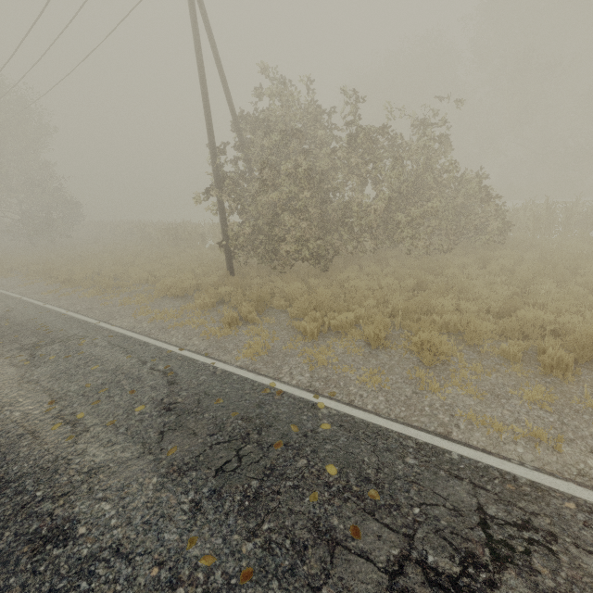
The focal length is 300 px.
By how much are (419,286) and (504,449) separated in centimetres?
626

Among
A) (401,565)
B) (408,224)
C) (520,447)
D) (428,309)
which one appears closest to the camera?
(401,565)

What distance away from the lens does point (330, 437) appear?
4.21 m

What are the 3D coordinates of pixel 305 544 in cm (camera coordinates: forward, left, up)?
(296, -9, -247)

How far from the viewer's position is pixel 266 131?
10.7m

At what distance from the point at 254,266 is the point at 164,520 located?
11101mm

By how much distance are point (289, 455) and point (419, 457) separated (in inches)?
66.2

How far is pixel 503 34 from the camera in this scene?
2703 cm

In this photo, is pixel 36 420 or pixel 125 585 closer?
pixel 125 585

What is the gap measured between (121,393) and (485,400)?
646cm

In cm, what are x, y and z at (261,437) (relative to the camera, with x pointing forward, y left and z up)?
(431, 51, -206)

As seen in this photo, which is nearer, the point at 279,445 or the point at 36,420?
the point at 279,445

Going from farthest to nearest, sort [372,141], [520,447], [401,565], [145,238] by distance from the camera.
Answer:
[145,238] → [372,141] → [520,447] → [401,565]

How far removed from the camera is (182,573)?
2826mm

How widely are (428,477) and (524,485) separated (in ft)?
3.36

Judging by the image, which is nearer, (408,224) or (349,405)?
(349,405)

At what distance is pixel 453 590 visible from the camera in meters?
2.53

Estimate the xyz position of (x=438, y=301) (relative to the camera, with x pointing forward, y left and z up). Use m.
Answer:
(7.74, -3.71, -0.13)

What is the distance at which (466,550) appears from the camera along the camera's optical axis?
280 centimetres

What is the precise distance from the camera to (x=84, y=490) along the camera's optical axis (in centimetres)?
375

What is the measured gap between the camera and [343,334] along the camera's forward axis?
7.14 meters

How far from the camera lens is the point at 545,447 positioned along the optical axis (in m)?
3.92

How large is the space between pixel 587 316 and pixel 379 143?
7900 mm
